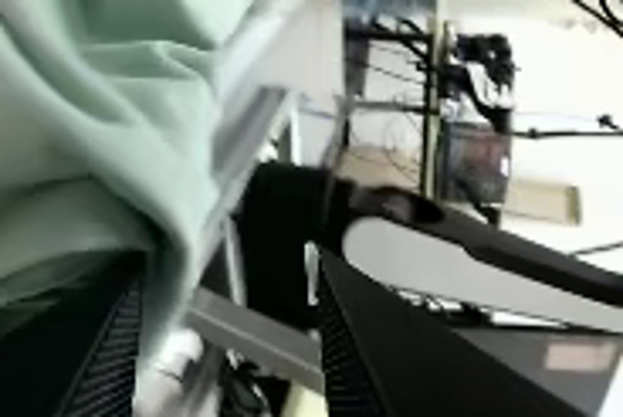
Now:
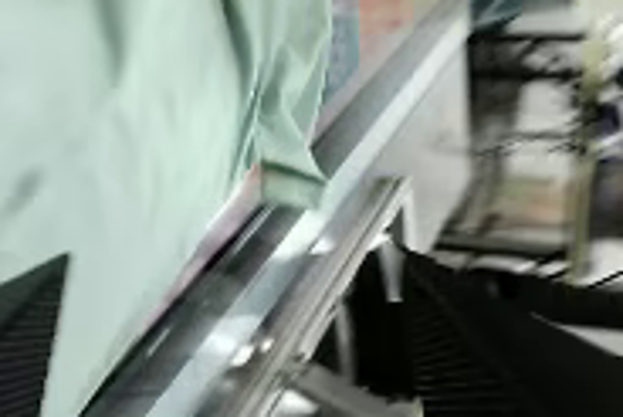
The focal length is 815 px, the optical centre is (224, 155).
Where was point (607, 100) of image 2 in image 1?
[456, 62]
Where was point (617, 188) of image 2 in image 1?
[462, 150]
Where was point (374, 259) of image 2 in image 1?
[265, 170]
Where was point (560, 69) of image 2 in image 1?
[412, 32]
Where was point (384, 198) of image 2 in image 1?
[272, 107]
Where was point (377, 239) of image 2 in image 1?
[266, 150]
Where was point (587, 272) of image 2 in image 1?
hidden
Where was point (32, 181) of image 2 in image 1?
out of view
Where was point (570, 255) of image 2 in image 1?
hidden
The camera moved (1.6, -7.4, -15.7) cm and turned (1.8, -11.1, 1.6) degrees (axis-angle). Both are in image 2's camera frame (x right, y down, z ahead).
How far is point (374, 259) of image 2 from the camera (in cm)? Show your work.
In image 1: (265, 170)
Lens distortion: small
Corrected for the turn = (265, 170) rotated by (-1.8, 11.1, -1.6) degrees = (428, 193)
Shift in y = 193 - 259 = -66 px
Pixels from centre = 193 - 155 = 38 px
Depth = (focal length × move down - pixels from centre × move ahead) / shift = (815 × (-7.4) - 38 × (-15.7)) / (-66) = (-6031 - (-596.6)) / (-66) = -5434.4 / (-66) = 82.3 cm
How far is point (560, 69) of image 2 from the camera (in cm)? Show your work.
In image 1: (412, 32)
Lens distortion: small
Corrected for the turn = (412, 32) rotated by (-1.8, 11.1, -1.6) degrees = (584, 43)
Shift in y = 43 - 69 = -26 px
Pixels from centre = 43 - 155 = -112 px
Depth = (focal length × move down - pixels from centre × move ahead) / shift = (815 × (-7.4) - (-112) × (-15.7)) / (-26) = (-6031 - 1758.4) / (-26) = -7789.4 / (-26) = 299.6 cm
